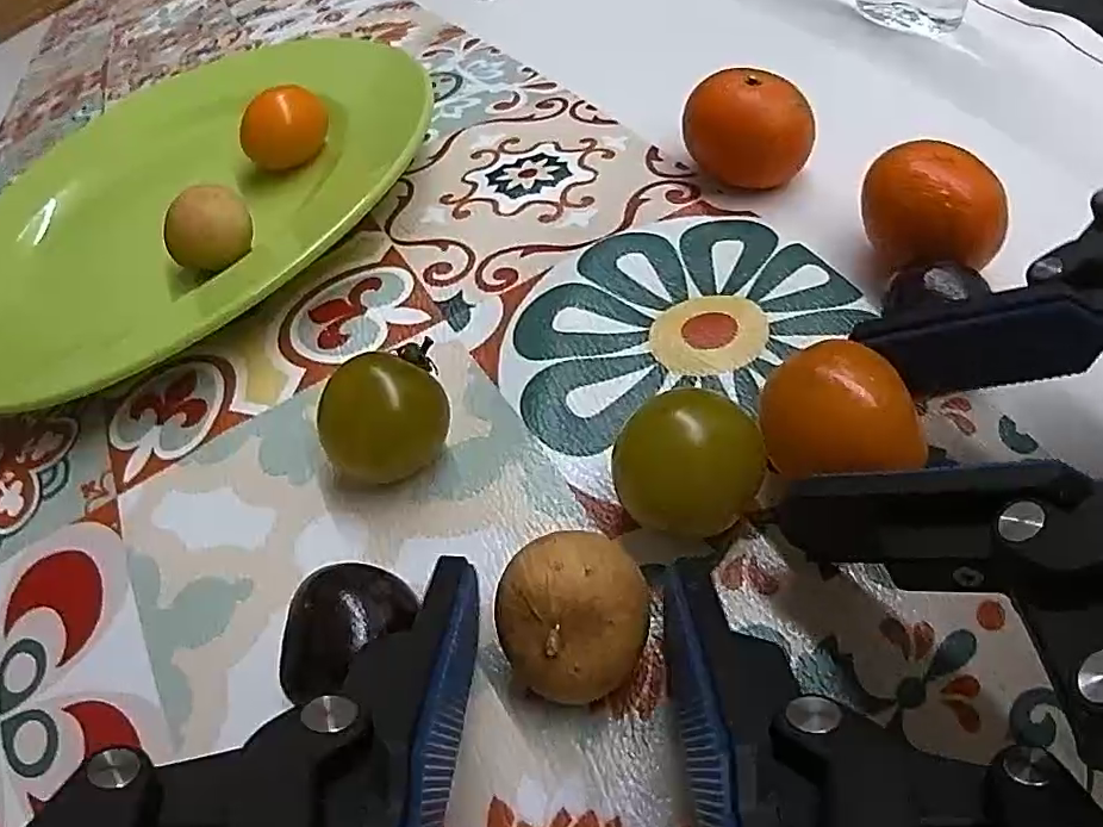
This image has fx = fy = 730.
Q1. Pushing the tan round fruit near 574,601 away from the small orange fruit near 746,122: left or right, camera view?
A1. Left.

Q2. After a horizontal flip of the picture, which one should I tell a viewer is the rightmost, the small orange fruit near 746,122 or the tan round fruit near 574,601?
A2. The tan round fruit.

Q3. In pixel coordinates where y counts downward from the top row, which of the small orange fruit near 746,122 or the tan round fruit near 574,601 has the smaller y value?
A3. The small orange fruit.

Q4. Which fits the blank to make this true, closer to or farther from: 'the tan round fruit near 574,601 is ___ the camera than the small orange fruit near 746,122'?
A4. Closer to.

Q5. If the items were numbered upward starting from the bottom of the picture, which of the tan round fruit near 574,601 or the small orange fruit near 746,122 gets the larger number?
A5. The small orange fruit.

